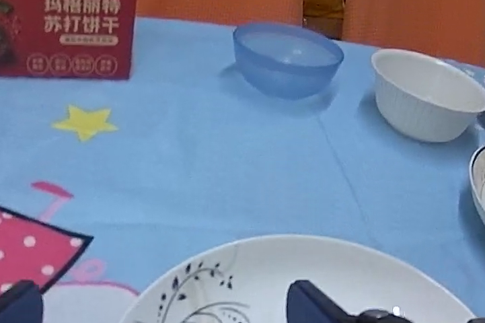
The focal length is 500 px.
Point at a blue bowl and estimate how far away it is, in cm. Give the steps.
Location: (278, 66)
Endpoints: (234, 53), (337, 69)
Size in pixels = √((337 - 234)² + (69 - 53)²) = 104 px
True size ≈ 8.7 cm
Depth = focal length × true size / size in pixels = 500 × 8.7 / 104 = 41.8 cm
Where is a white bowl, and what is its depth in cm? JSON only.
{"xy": [435, 116], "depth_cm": 36.6}
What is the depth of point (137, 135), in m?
0.36
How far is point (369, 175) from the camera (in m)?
0.35
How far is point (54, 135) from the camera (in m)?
0.35
